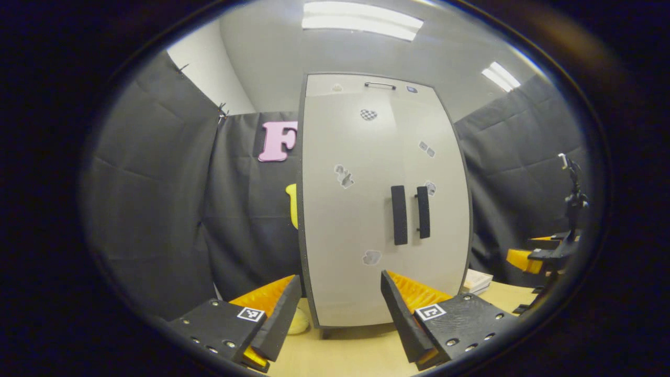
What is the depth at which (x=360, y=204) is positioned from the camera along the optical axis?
1.407 ft

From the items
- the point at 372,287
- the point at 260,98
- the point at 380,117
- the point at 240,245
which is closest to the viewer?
the point at 372,287

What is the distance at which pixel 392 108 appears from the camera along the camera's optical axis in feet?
1.558

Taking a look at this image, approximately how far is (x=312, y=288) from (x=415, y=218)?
1.203 feet

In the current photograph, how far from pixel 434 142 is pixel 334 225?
1.440ft

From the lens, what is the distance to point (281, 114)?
3.479 ft

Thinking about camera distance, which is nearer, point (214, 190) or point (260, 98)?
point (214, 190)

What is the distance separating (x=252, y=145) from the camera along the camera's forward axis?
949 millimetres

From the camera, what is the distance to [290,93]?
2.035 metres

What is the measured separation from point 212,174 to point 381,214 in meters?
0.965

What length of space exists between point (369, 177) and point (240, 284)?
0.941 meters

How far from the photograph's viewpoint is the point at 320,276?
1.307 feet

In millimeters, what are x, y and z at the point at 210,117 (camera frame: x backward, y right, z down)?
(-811, -859, -578)

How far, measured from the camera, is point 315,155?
44.1 centimetres

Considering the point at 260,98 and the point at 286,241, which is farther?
the point at 260,98

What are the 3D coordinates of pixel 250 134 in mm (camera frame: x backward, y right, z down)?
(-964, -562, -428)

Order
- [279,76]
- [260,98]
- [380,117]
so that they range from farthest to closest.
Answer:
[260,98]
[279,76]
[380,117]

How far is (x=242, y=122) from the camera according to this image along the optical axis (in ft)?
3.164

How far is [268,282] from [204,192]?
2.289ft

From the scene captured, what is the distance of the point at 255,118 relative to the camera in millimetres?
1002

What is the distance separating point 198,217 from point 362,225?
2.817ft

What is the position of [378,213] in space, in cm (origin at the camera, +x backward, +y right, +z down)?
(-42.7, 11.6, 6.7)

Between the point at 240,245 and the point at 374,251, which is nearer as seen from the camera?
the point at 374,251
